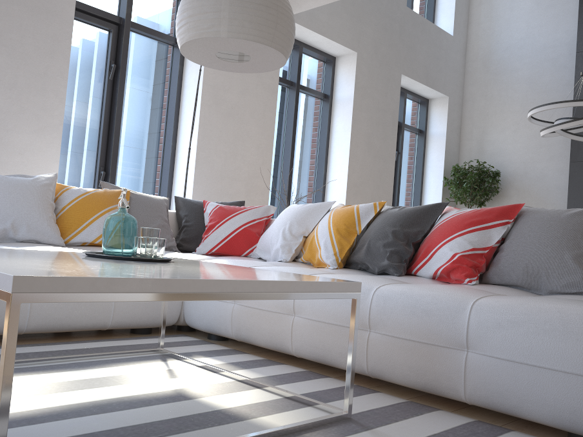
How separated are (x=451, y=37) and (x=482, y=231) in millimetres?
6898

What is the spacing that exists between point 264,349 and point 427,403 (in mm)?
1027

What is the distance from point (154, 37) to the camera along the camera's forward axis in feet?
18.1

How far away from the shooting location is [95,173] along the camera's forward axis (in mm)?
5173

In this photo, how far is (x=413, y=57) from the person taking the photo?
804 centimetres

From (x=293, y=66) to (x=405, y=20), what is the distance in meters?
2.02

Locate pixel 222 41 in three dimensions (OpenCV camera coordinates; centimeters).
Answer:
(-32, -82, 265)

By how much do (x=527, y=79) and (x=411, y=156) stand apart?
78.0 inches

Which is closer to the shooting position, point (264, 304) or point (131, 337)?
point (264, 304)

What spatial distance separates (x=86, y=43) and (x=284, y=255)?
3.04 meters

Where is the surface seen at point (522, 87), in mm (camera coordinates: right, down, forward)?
(3389, -1921, 8476)

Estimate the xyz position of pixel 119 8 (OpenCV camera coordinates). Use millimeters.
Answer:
(-1604, -1966, 5294)

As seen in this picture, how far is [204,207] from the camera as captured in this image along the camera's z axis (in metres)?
4.10

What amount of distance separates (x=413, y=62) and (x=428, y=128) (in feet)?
4.24

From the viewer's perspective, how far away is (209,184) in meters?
5.53

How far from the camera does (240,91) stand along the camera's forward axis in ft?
19.0

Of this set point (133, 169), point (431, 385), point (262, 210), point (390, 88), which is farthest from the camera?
point (390, 88)

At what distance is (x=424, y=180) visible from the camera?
8947 millimetres

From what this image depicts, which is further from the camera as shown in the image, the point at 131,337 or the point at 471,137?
the point at 471,137

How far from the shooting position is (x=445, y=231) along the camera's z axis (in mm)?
2805

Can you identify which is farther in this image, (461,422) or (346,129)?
(346,129)

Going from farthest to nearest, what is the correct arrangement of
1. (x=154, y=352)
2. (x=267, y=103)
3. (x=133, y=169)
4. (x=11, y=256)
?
(x=267, y=103) > (x=133, y=169) > (x=154, y=352) > (x=11, y=256)

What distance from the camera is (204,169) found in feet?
18.0
